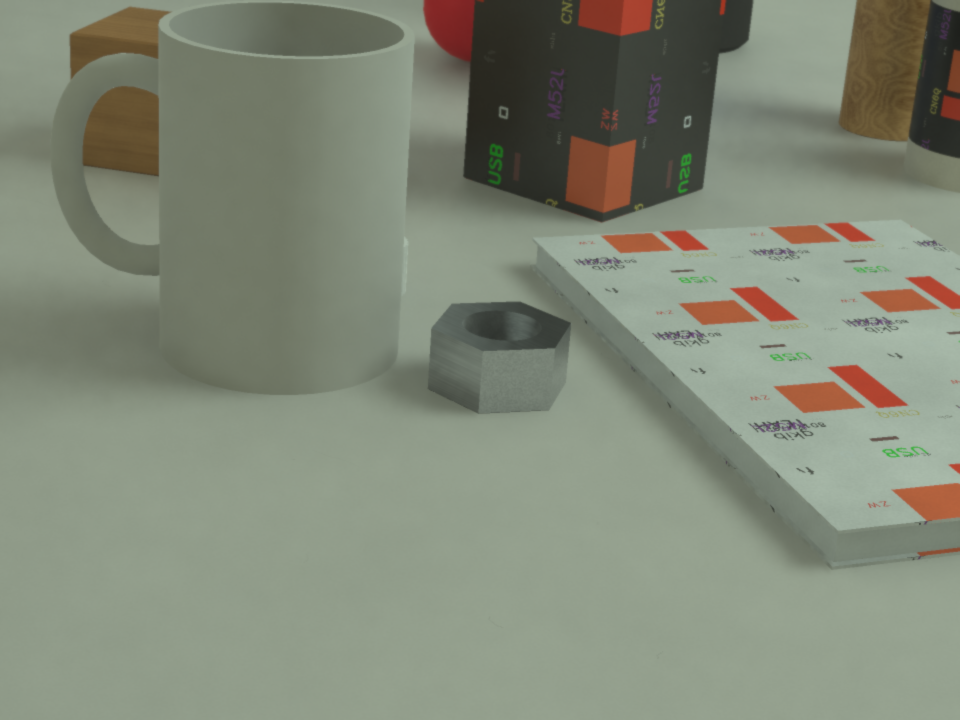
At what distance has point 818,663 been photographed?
423 millimetres

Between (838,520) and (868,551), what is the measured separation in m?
0.012

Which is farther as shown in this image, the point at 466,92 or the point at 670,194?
the point at 466,92

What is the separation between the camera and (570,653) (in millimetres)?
420

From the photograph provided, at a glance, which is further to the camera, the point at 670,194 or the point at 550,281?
the point at 670,194

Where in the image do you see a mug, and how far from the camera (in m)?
(264, 190), 0.517 m

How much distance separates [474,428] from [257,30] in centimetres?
14.7

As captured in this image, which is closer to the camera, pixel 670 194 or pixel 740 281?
pixel 740 281

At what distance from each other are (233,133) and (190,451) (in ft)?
0.298

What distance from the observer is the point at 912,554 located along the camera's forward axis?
1.552 ft

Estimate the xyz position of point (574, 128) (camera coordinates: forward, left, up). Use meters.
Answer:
(0.709, -0.037, 0.091)

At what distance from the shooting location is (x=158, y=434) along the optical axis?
51.2 cm

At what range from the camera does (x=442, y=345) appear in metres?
0.543

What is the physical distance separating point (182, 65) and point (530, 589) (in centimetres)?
18.4

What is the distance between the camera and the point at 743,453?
511 mm

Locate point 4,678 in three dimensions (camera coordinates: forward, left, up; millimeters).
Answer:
(395, 104, -70)

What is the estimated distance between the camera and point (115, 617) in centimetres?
42.1

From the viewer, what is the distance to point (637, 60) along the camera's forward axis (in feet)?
2.284
